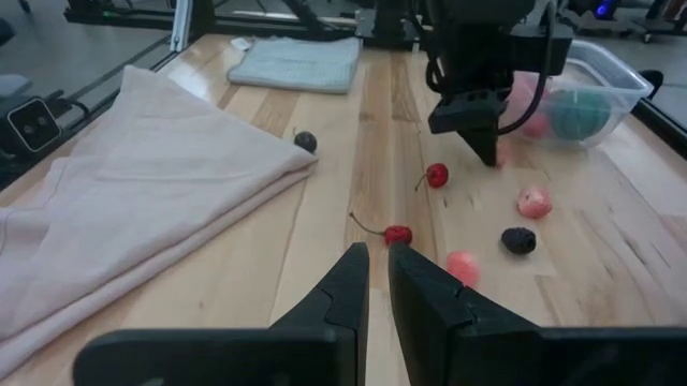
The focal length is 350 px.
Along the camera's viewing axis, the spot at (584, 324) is 243 mm out.
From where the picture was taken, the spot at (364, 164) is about 374 mm away.
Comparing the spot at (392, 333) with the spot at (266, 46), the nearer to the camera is the spot at (392, 333).
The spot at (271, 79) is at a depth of 503 mm.
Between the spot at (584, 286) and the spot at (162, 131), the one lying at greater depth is the spot at (162, 131).
